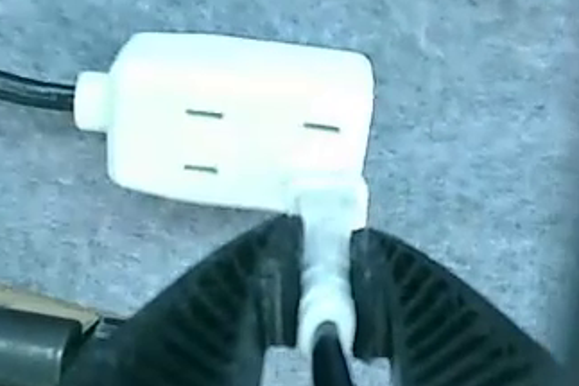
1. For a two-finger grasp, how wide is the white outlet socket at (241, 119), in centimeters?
around 3.3 centimeters
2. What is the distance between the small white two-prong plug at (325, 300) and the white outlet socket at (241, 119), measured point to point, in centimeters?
around 4.6 centimeters
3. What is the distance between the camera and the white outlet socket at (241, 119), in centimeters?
around 15.2 centimeters
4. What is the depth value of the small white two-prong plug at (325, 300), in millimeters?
around 118 millimeters
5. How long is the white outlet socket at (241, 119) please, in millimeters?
around 58 millimeters
